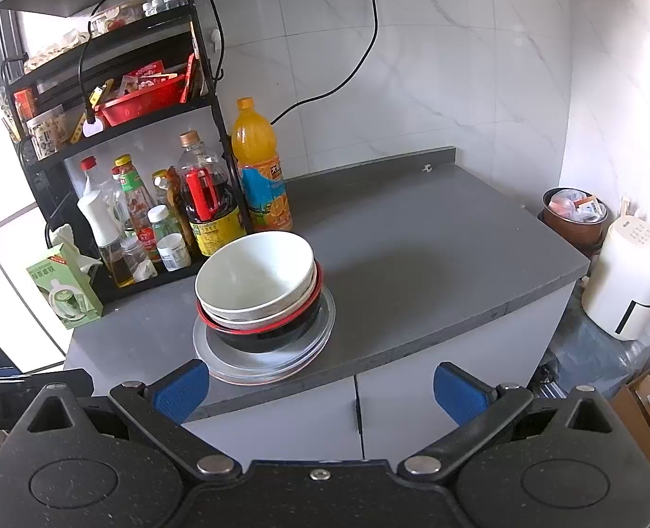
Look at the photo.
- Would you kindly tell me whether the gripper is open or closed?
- It is open.
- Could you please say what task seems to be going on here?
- The gripper seems to be approaching the stacked dishes on the kitchen counter, perhaps to pick one up or tidy them.
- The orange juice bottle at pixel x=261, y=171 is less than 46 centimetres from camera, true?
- No
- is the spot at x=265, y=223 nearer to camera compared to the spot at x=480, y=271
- No
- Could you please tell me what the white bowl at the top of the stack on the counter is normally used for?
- Holding or serving food
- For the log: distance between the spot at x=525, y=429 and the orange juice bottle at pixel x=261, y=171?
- 62.6 centimetres
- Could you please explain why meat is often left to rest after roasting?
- Resting lets the juices settle back through the meat, so less is lost when it is carved.
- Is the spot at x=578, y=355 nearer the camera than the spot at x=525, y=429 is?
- No
